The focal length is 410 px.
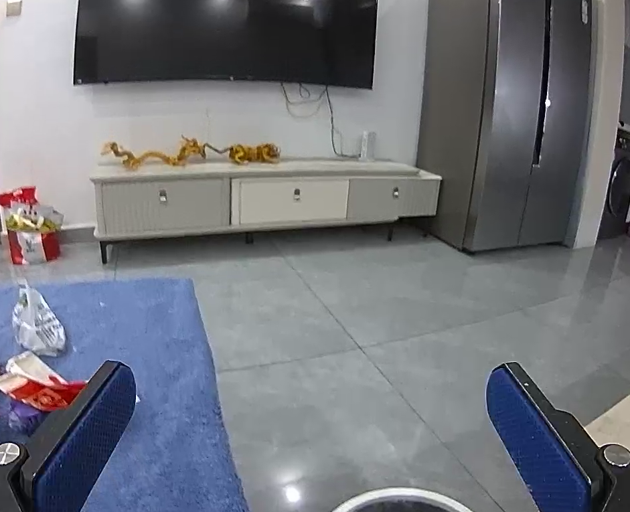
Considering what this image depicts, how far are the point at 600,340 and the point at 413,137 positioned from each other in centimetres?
161.6

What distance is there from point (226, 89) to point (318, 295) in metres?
1.13

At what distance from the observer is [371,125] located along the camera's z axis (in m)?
2.30

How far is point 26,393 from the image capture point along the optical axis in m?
0.30

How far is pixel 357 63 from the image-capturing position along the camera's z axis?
2054 millimetres

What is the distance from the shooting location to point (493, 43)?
174.2 cm

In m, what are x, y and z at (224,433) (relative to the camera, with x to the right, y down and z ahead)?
(-0.082, 0.163, 0.349)

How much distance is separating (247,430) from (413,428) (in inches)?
16.36

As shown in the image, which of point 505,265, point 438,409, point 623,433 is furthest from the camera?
point 505,265

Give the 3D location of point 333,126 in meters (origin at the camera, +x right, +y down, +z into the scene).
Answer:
(0.101, -0.719, 2.216)

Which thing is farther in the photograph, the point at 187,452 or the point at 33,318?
the point at 33,318

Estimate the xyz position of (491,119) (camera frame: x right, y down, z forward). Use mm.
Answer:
(889, -683, 1869)

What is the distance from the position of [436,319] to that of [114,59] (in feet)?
5.93

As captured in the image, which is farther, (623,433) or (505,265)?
(505,265)

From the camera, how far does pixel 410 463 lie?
859 mm

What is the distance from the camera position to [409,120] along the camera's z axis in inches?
93.64

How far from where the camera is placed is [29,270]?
1.60m

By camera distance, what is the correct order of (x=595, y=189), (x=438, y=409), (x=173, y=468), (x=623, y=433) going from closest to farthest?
1. (x=173, y=468)
2. (x=623, y=433)
3. (x=438, y=409)
4. (x=595, y=189)

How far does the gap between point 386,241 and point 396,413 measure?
4.458ft

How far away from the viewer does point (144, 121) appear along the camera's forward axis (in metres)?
1.84

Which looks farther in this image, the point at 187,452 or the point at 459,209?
the point at 459,209

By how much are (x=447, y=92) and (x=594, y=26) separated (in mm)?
1215

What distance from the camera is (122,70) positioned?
164.2cm
